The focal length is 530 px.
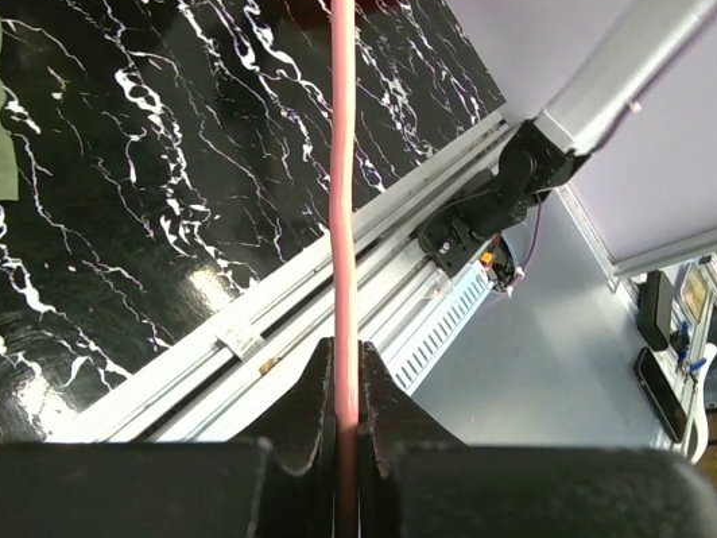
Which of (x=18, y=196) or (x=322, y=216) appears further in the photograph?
(x=322, y=216)

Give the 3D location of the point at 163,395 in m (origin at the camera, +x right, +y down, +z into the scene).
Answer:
(-0.135, 0.088, 0.361)

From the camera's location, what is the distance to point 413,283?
0.554 metres

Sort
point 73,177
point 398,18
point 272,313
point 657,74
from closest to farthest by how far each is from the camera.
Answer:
point 73,177
point 272,313
point 657,74
point 398,18

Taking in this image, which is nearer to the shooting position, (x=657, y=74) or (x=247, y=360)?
(x=247, y=360)

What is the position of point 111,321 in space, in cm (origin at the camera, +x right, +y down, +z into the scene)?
(-16.8, 3.6, 35.4)

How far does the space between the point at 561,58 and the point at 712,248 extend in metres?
0.364

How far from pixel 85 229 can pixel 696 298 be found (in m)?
1.138

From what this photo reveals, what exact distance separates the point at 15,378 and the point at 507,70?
2.567 ft

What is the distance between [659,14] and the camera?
0.446 meters

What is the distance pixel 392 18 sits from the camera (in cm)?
70.4

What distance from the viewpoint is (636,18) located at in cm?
45.9

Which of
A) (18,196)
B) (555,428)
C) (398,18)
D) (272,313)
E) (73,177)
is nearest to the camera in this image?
(18,196)

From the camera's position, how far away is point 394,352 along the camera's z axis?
1.658 feet

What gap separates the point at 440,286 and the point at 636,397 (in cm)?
42.7

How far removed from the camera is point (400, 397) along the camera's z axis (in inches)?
3.92

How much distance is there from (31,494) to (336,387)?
7.4 centimetres

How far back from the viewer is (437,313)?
1.845 feet

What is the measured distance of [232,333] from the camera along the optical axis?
1.340 ft

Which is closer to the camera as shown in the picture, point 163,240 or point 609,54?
point 163,240

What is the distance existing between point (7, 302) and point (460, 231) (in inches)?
17.77

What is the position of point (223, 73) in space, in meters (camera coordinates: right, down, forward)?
(-0.125, -0.180, 0.489)

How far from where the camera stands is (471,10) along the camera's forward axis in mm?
818
